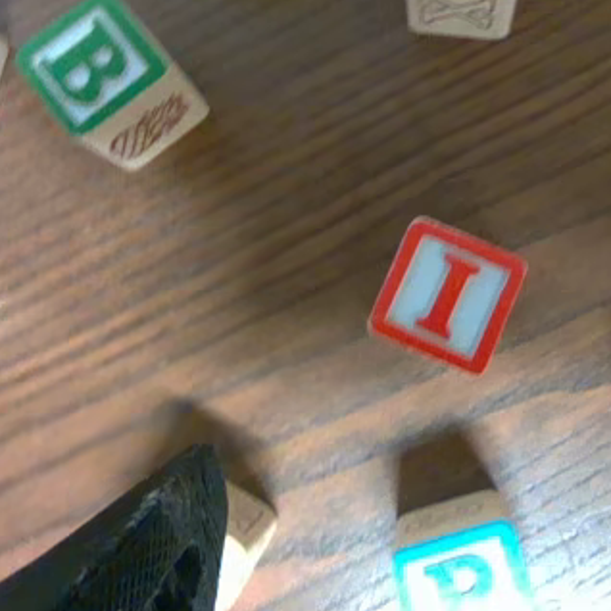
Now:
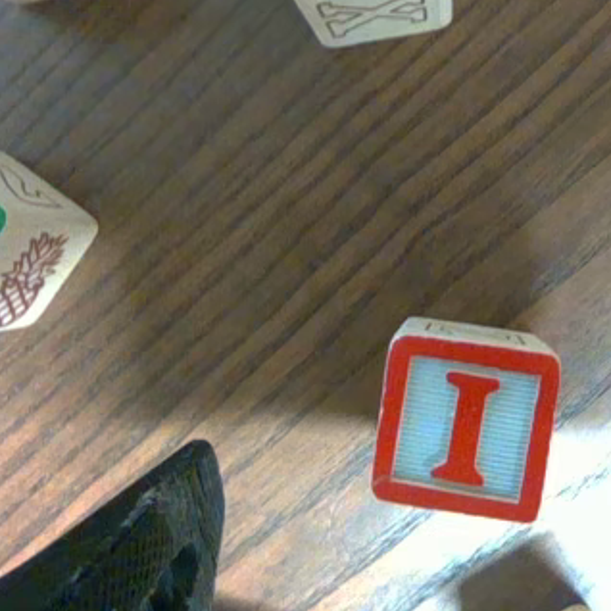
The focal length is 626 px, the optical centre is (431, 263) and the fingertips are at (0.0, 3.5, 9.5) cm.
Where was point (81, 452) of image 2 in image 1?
[142, 274]
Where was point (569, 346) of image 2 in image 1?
[535, 287]
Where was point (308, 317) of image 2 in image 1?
[344, 217]
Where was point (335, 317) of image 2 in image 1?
[364, 223]
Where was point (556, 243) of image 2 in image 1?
[543, 210]
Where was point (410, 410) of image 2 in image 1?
[412, 272]
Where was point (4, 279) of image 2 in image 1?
[143, 117]
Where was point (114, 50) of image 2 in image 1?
out of view
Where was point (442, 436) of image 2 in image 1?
[430, 297]
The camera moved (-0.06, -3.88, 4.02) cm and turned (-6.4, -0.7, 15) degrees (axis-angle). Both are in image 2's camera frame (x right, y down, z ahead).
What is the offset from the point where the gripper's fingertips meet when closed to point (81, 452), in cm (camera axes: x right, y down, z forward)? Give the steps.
Same point in image 1: (142, 274)
Lens distortion: small
With the camera's turn undone = (142, 274) rotated by (6.4, 0.7, -15) degrees = (155, 278)
Parallax in y = 278 − 452 = -174 px
Pixels from centre = 278 − 263 = 15 px
Depth = (focal length × move down − pixels from centre × move ahead) ÷ parallax = (626 × (-3.88) − 15 × 4.02) ÷ (-174) = (-2428.88 − 60.3) ÷ (-174) = -2489.18 ÷ (-174) = 14.3 cm
Right of the camera = (x − centre x) × depth ÷ focal length = (81 − 431) × 14.3 ÷ 626 = -8.0 cm
Down from the camera = (y − centre y) × depth ÷ focal length = (452 − 263) × 14.3 ÷ 626 = 4.3 cm
From the fingertips = (right, down, depth) − fingertips = (-8.0, 4.3, 14.3) − (0.0, 3.5, 9.5) = (-8.0, 0.8, 4.8) cm
Would closing now pinch that exact spot? no
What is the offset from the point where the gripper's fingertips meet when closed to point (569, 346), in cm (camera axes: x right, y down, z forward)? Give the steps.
Same point in image 1: (535, 287)
Lens distortion: small
With the camera's turn undone = (535, 287) rotated by (6.4, 0.7, -15) degrees = (537, 189)
Parallax in y = 189 − 346 = -157 px
Pixels from centre = 189 − 263 = -74 px
Depth = (focal length × move down − pixels from centre × move ahead) ÷ parallax = (626 × (-3.88) − (-74) × 4.02) ÷ (-157) = (-2428.88 − (-297.48)) ÷ (-157) = -2131.4 ÷ (-157) = 13.6 cm
Right of the camera = (x − centre x) × depth ÷ focal length = (569 − 431) × 13.6 ÷ 626 = 3.0 cm
Down from the camera = (y − centre y) × depth ÷ focal length = (346 − 263) × 13.6 ÷ 626 = 1.8 cm
From the fingertips = (right, down, depth) − fingertips = (3.0, 1.8, 13.6) − (0.0, 3.5, 9.5) = (3.0, -1.7, 4.1) cm
Would closing now pinch that exact spot? no
